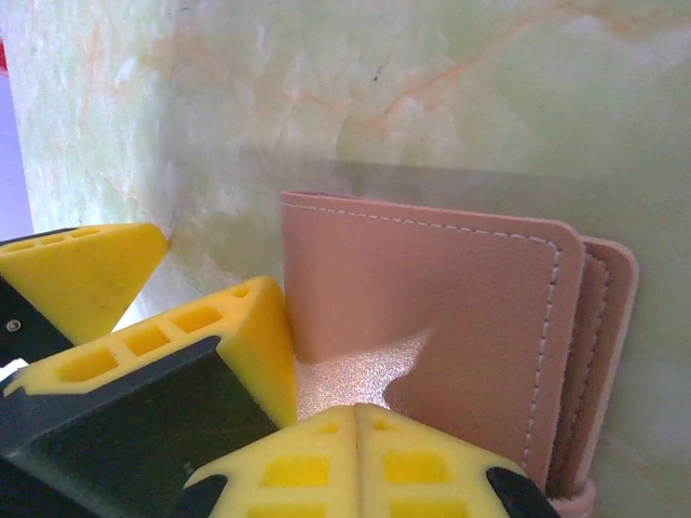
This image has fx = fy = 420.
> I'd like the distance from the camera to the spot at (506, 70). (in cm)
Approx. 7.6 cm
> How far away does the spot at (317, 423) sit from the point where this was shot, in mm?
Approx. 81 mm
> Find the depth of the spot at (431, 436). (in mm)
Approx. 74 mm
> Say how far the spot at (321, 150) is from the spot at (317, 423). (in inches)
Approx. 2.7 in
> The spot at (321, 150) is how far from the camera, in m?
Approx. 0.113 m
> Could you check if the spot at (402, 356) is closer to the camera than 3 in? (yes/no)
No
